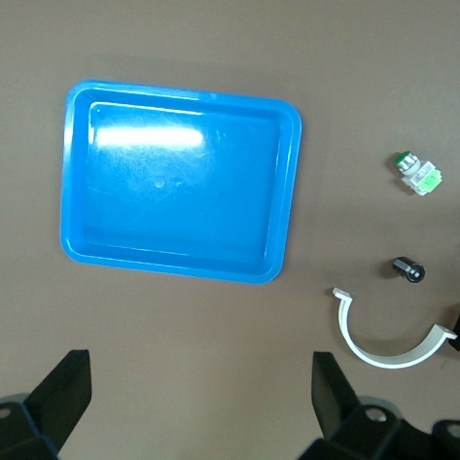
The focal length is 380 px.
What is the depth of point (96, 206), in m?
0.575
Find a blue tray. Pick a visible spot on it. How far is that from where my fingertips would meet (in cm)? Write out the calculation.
Where the fingertips would meet: at (201, 373), depth ≈ 16.4 cm
Blue tray: at (179, 177), depth ≈ 56.5 cm
Ahead = object depth - fingertip depth = 56.5 - 16.4 = 40.1 cm
Right of the fingertips ≈ -5.8 cm
Down from the fingertips ≈ -14.2 cm
Straight-line distance = √(ahead² + right² + down²) = √(40.1² + (-5.8)² + (-14.2)²) = 42.9 cm
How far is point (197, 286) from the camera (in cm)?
59.3
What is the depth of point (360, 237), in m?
0.571
